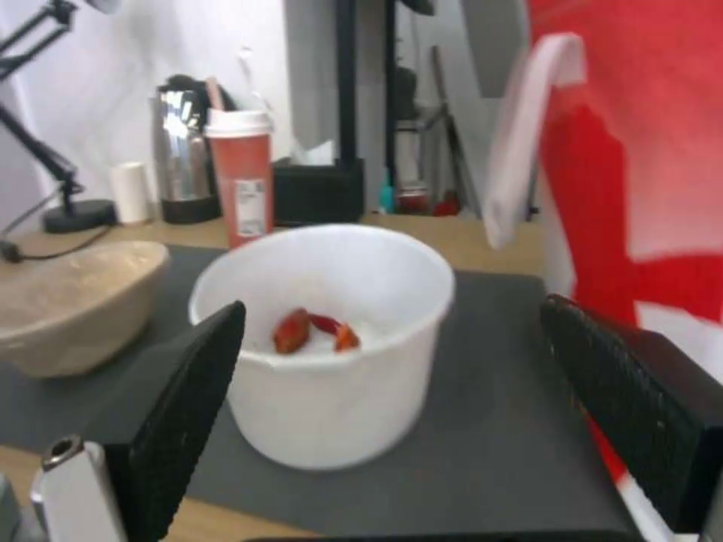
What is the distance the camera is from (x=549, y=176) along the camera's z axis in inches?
10.35

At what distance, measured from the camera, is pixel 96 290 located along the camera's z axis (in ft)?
1.538

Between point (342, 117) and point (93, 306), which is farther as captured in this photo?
point (342, 117)

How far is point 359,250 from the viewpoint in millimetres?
443

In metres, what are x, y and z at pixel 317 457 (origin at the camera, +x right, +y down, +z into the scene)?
(-0.034, 0.103, 0.274)

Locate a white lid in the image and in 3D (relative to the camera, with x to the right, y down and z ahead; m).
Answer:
(239, 124), at (-0.155, -0.143, 0.458)

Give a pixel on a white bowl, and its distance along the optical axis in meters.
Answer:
[331,391], 0.243 meters

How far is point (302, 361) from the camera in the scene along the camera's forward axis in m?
0.233

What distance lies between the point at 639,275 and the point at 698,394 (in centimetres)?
16.5

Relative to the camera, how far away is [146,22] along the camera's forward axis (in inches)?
34.33

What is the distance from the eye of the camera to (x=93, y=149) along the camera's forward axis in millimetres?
1023

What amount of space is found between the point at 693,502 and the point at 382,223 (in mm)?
743

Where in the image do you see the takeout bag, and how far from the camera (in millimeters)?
(641, 189), 203 millimeters

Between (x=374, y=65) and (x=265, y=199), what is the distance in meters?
0.887

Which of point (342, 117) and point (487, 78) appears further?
point (487, 78)

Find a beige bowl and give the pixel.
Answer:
(68,308)

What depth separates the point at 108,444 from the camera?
6.7cm

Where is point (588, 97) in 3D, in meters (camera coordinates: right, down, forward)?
(0.139, -0.082, 0.222)

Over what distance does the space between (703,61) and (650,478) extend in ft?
0.592

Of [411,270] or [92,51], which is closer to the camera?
[411,270]

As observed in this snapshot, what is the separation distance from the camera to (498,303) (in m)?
0.500
